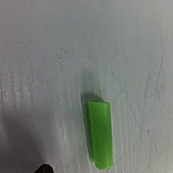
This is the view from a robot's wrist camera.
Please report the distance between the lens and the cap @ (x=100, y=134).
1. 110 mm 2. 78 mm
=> 1
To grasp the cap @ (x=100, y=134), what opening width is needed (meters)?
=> 0.012 m
